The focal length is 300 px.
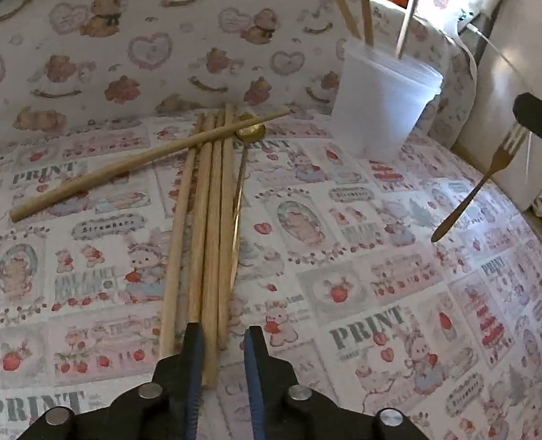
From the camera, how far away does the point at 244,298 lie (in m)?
0.15

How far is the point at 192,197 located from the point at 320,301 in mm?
101

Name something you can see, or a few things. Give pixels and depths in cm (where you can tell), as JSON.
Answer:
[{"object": "wooden chopsticks", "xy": [208, 242], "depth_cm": 16.2}, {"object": "gold fork", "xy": [479, 183]}, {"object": "gold spoon", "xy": [240, 188], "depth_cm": 20.3}, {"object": "cartoon-print tablecloth", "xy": [370, 302], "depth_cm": 16.6}, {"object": "cup", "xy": [385, 99], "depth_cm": 23.1}]

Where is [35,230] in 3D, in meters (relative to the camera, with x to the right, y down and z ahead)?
(-0.139, 0.002, 0.142)

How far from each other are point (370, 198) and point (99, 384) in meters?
0.22

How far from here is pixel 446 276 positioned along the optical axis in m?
0.20

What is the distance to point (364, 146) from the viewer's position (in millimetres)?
272

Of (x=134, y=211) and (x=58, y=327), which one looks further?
(x=134, y=211)

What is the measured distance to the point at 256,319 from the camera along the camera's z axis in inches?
5.58

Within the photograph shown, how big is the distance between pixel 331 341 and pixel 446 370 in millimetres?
83

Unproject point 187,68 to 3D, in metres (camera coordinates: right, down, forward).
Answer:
(-0.065, -0.132, 0.231)

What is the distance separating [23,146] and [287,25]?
25.6 centimetres

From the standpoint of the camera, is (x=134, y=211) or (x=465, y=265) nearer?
(x=134, y=211)

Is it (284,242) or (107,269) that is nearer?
(107,269)

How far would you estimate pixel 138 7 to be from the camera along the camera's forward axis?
16.9 centimetres

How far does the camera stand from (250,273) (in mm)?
160

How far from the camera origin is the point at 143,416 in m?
0.06

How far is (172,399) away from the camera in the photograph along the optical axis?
0.07 metres
